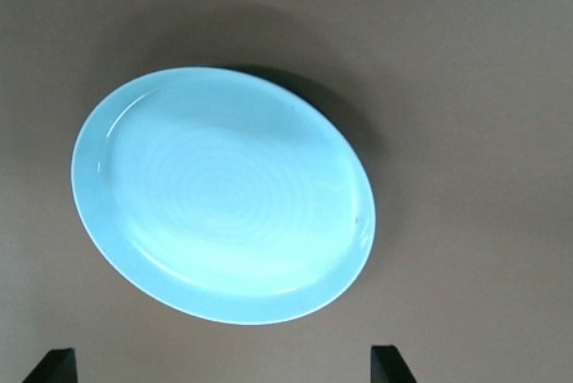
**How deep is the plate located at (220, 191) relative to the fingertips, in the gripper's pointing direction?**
0.150m in the pointing direction.

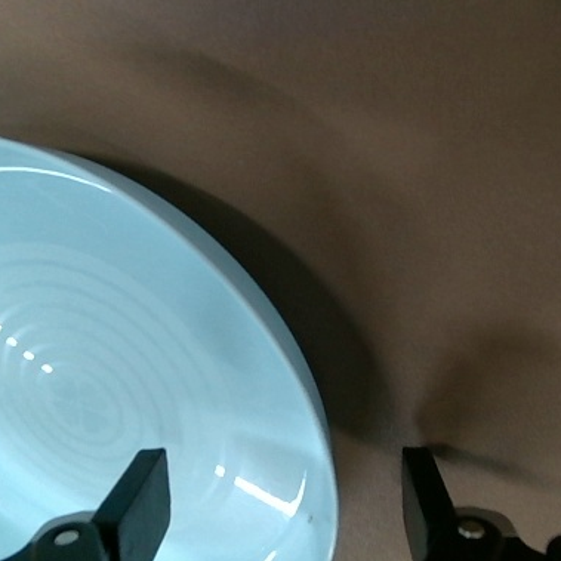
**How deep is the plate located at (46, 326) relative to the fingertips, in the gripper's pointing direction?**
0.018m in the pointing direction.

